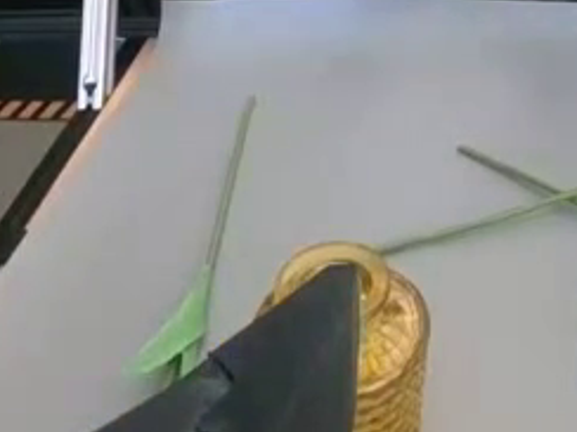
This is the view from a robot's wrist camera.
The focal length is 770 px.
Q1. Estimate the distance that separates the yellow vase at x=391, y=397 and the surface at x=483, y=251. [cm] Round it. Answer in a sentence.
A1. In the real scene, the yellow vase at x=391, y=397 and the surface at x=483, y=251 are separated by 16cm, point to point.

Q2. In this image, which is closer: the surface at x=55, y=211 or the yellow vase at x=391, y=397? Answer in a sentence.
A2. In this photo, of the surface at x=55, y=211 and the yellow vase at x=391, y=397, the one closer to the camera is the yellow vase at x=391, y=397.

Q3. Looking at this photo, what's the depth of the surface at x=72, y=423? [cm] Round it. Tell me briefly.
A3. The surface at x=72, y=423 appears at a camera distance of 39cm.

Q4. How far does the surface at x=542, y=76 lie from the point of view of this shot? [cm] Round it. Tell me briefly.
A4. The surface at x=542, y=76 sits 55cm from the camera.

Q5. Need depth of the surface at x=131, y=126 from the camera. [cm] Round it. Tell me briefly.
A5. The depth of the surface at x=131, y=126 is 58cm.

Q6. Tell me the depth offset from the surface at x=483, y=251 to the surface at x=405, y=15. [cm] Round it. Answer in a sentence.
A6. The offset in depth of the surface at x=405, y=15 relative to the surface at x=483, y=251 is 20cm.

